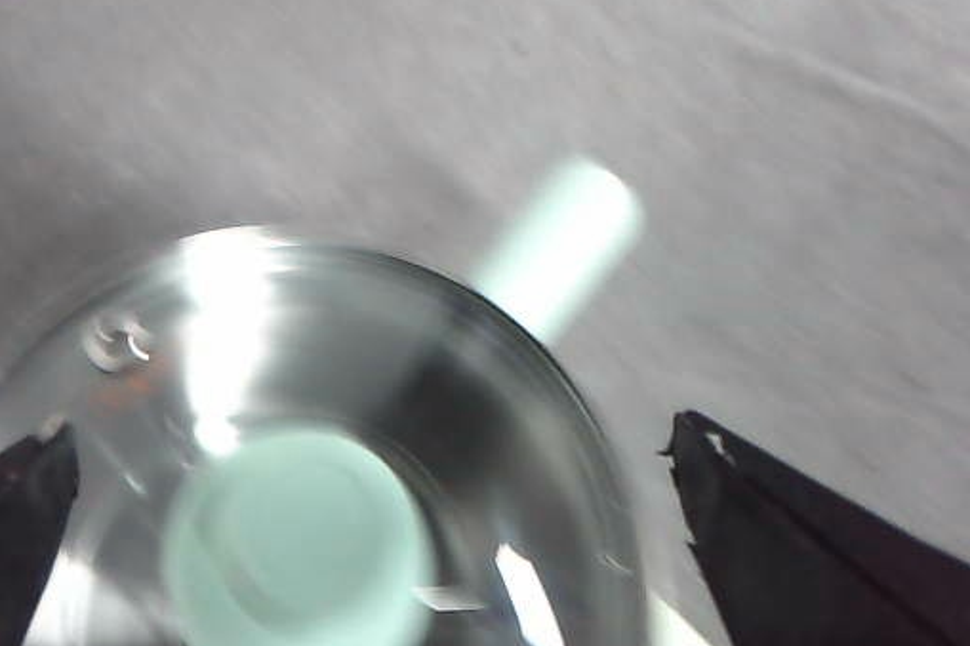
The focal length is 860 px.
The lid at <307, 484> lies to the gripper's left.
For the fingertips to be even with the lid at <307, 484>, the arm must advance 29 millimeters.
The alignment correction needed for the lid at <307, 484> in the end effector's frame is 14 millimeters to the left and 29 millimeters down.
